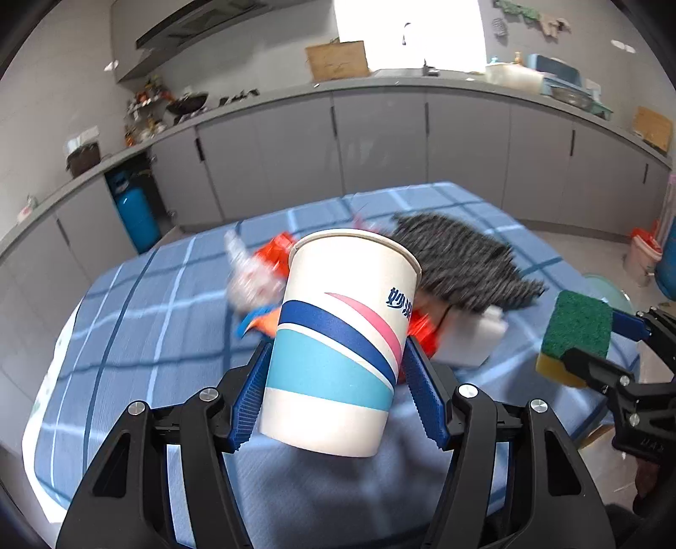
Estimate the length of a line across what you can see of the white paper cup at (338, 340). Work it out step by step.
True size ≈ 5.0 cm
Opposite edges: (278, 327), (401, 355)
Apparent size = sqrt((401 - 278)^2 + (355 - 327)^2) = 126 px
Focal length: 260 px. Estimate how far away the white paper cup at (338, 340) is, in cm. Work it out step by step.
Distance from the camera = focal length * true size / apparent size = 260 * 5.0 / 126 = 10.3 cm
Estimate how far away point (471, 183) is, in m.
1.114
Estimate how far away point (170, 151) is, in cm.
127.8
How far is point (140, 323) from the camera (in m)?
0.301
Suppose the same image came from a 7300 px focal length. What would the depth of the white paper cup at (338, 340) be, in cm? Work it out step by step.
Distance from the camera = focal length * true size / apparent size = 7300 * 5.0 / 126 = 289.7 cm
